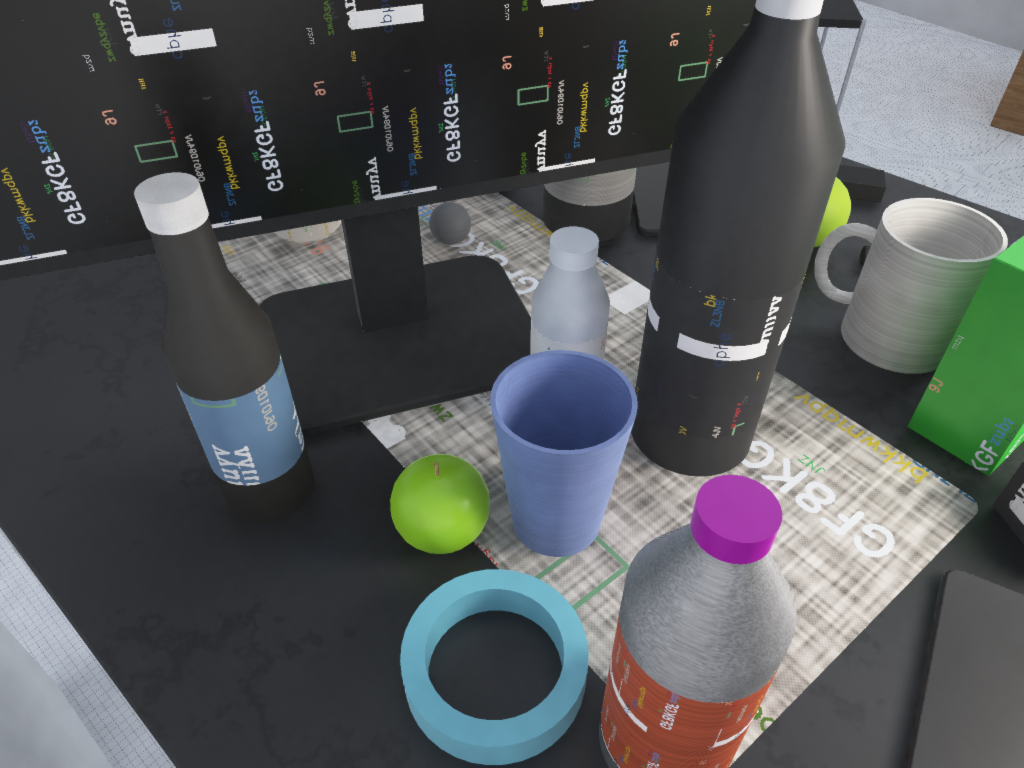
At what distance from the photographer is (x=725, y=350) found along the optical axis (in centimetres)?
46.3

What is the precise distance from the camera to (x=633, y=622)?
0.31 metres

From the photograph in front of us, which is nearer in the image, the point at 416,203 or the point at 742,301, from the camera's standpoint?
the point at 742,301

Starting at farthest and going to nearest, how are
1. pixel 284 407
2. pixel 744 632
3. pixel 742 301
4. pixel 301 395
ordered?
1. pixel 301 395
2. pixel 284 407
3. pixel 742 301
4. pixel 744 632

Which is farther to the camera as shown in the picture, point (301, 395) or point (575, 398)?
point (301, 395)

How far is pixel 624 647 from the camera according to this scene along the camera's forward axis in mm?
329

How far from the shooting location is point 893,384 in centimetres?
61.0

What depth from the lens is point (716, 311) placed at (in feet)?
1.46

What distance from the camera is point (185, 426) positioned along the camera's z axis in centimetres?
58.0

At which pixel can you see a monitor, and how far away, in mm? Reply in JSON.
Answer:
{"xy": [339, 150], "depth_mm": 519}

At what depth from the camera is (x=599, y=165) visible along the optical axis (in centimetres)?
59.5

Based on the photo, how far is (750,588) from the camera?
0.936ft

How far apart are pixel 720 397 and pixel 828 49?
313.3cm

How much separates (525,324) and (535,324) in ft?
0.44

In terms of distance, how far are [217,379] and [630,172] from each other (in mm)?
443

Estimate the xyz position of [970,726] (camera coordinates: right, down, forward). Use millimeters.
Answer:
(242, 181, 412)

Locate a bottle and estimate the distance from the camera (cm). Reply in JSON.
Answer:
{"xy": [736, 240], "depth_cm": 41.1}

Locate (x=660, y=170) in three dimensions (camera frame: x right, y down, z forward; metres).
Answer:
(0.159, -0.229, 0.836)

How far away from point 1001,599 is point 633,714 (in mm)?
267
